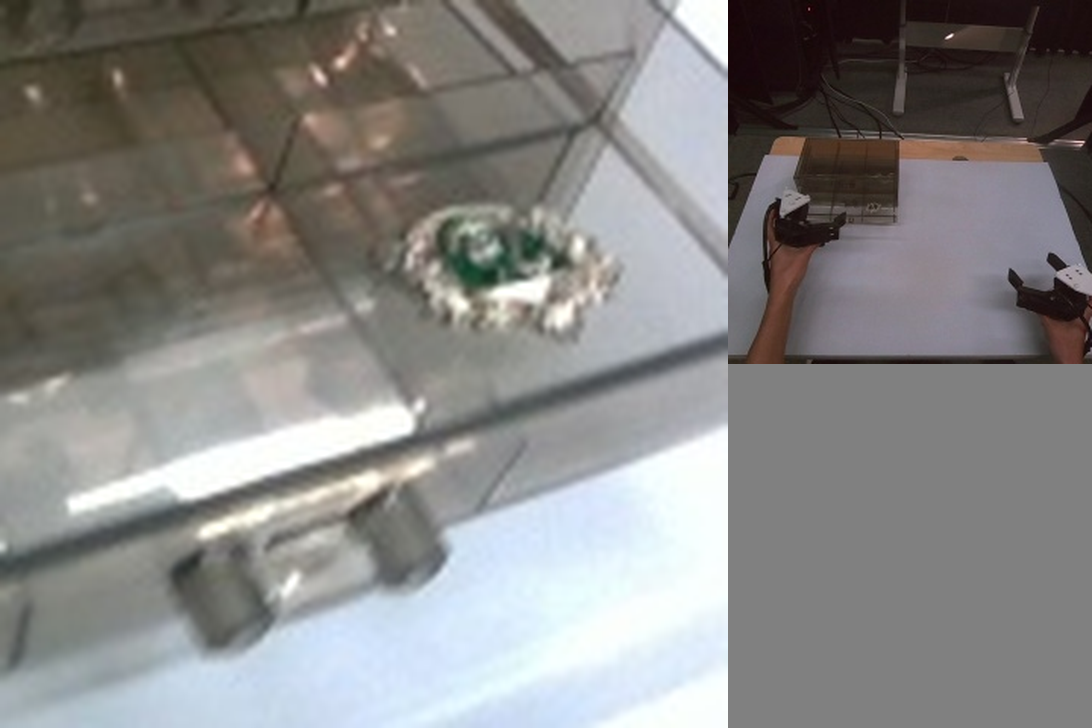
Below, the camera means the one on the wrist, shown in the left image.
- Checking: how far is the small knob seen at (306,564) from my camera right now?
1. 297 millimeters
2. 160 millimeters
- 2. 160 millimeters
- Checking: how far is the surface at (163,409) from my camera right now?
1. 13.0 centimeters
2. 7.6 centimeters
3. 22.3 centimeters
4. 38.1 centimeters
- 3. 22.3 centimeters
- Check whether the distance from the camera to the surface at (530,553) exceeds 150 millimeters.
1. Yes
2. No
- 1. Yes
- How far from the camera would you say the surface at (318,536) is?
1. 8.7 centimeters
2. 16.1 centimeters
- 2. 16.1 centimeters
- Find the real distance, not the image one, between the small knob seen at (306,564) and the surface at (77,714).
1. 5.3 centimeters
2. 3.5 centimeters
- 1. 5.3 centimeters
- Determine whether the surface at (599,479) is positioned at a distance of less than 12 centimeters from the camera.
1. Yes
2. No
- 2. No
